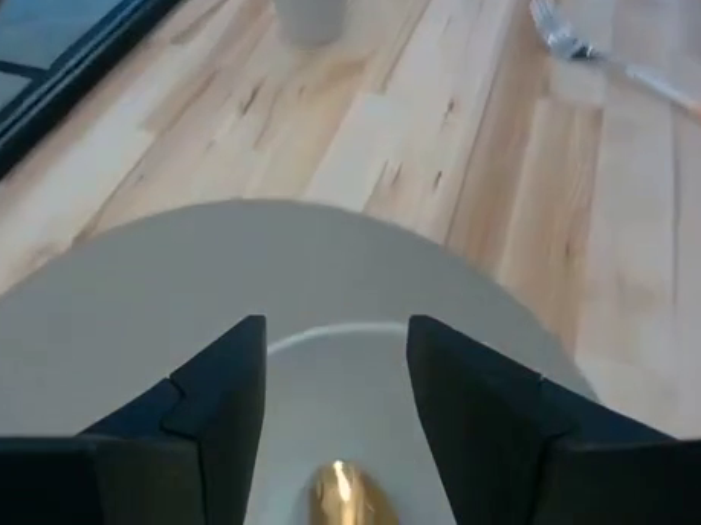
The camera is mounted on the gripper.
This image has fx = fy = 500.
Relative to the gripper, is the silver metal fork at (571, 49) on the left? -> No
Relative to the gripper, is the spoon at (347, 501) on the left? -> No
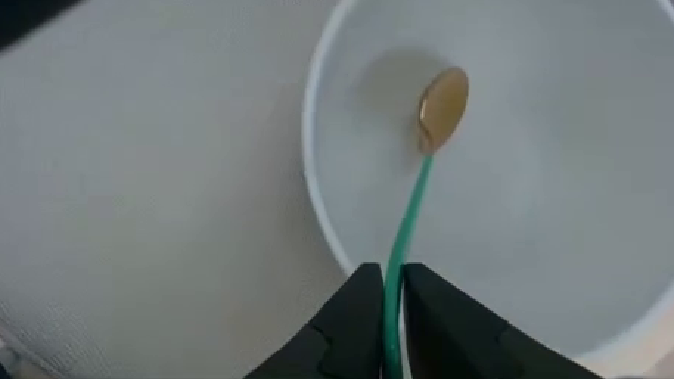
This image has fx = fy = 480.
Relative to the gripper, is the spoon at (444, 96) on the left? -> No
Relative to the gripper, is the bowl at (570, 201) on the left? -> No
